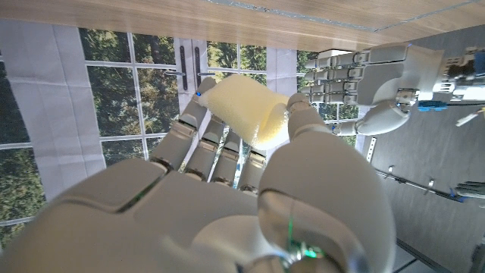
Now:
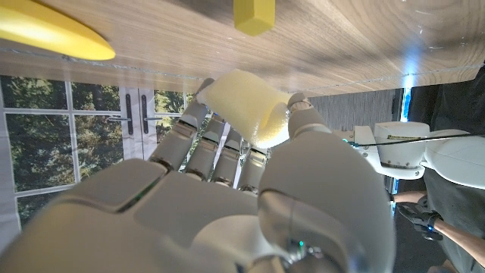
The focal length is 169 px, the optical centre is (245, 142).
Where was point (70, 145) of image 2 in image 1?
[135, 98]
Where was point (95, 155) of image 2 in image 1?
[155, 108]
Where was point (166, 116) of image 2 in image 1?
[218, 71]
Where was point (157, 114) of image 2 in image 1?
[210, 69]
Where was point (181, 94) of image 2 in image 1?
[234, 46]
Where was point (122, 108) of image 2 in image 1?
[177, 61]
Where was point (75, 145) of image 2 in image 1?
[139, 98]
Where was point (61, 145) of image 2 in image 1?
[128, 98]
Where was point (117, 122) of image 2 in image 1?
[173, 76]
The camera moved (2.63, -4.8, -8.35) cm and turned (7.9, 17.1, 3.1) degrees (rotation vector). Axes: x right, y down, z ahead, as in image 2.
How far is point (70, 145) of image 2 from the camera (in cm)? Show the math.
In image 1: (135, 98)
Lens distortion: small
With the camera's turn undone = (135, 98) rotated by (-7.9, -17.1, -3.1) degrees = (45, 122)
Parallax in x = 45 − 70 = -25 px
Pixels from centre = 45 − 245 = -200 px
Depth = (focal length × move right − pixels from centre × move ahead) / parallax = (169 × 2.63 − (-200) × (-8.35)) / (-25) = (444.47 − 1670) / (-25) = -1225.53 / (-25) = 49.0 cm
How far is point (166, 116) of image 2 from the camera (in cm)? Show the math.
In image 1: (218, 71)
Lens distortion: small, but non-square pixels can throw off triangulation
Estimated depth ≈ 65.7 cm
